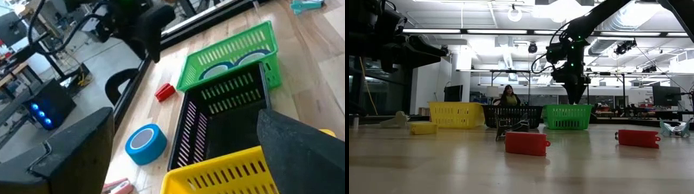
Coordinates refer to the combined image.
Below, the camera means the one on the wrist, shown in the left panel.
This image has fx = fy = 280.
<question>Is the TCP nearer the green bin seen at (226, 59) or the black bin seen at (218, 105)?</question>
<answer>the black bin</answer>
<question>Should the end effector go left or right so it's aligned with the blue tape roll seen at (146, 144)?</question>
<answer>left</answer>
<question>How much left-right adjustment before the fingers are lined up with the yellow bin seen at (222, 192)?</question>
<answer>right 4.6 centimetres</answer>
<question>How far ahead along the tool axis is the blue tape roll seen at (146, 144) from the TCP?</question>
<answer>25.4 centimetres</answer>
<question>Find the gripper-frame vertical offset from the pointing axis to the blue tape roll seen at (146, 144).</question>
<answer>down 17.4 centimetres</answer>
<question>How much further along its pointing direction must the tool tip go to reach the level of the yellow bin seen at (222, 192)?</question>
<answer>11.8 centimetres</answer>
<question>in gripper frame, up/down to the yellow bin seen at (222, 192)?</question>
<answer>down 14.0 centimetres</answer>
